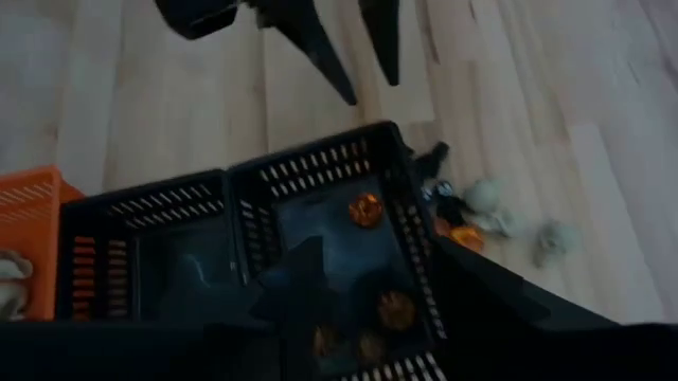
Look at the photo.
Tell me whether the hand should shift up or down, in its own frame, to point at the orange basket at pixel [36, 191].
down
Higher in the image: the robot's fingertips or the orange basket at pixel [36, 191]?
the orange basket at pixel [36, 191]
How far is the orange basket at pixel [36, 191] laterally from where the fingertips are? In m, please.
0.222 to the left
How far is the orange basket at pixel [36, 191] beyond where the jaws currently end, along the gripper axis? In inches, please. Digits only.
5.0
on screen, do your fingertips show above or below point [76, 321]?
above
